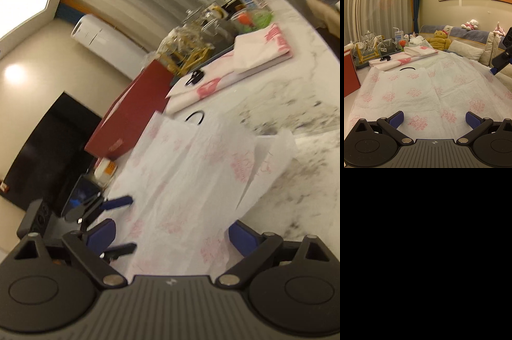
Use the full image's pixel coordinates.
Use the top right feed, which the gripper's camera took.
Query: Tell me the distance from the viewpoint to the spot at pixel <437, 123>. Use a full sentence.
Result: The camera sees the spot at pixel <437, 123> at a depth of 14.2 cm.
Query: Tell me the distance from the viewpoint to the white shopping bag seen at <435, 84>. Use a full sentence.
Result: The camera sees the white shopping bag seen at <435, 84> at a depth of 23.2 cm.
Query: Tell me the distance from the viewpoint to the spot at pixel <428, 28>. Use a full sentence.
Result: The camera sees the spot at pixel <428, 28> at a depth of 180.9 cm.
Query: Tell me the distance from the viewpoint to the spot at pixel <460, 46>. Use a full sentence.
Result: The camera sees the spot at pixel <460, 46> at a depth of 123.1 cm.
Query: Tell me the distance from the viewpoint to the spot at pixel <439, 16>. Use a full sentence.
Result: The camera sees the spot at pixel <439, 16> at a depth of 167.0 cm.
